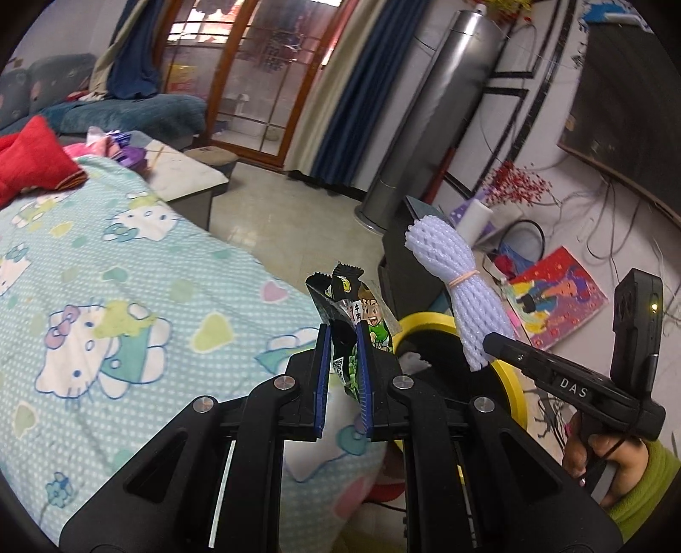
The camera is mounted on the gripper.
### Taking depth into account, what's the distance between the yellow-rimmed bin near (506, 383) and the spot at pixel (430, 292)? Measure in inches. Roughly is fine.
18

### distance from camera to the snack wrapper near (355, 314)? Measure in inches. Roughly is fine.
5

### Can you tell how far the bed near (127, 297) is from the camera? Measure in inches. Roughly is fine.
6

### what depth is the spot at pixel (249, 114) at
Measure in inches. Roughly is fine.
75

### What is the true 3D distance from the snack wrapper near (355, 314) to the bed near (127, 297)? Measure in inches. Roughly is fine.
7

